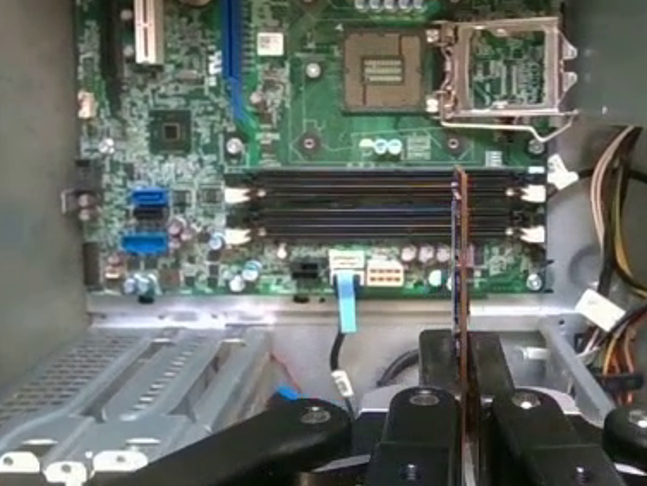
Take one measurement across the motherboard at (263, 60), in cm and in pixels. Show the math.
Physical size ≈ 24.5 cm
Edges: (78, 58), (558, 65)
Apparent size = √((558 - 78)² + (65 - 58)²) = 480 px
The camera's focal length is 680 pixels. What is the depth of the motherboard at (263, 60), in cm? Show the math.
Distance = focal length × physical size / apparent size = 680 × 24.5 / 480 = 34.7 cm
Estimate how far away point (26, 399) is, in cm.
27.7
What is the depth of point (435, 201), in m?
0.353
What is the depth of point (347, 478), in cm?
10.6
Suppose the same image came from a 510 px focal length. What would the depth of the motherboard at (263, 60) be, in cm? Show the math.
Distance = focal length × physical size / apparent size = 510 × 24.5 / 480 = 26.0 cm
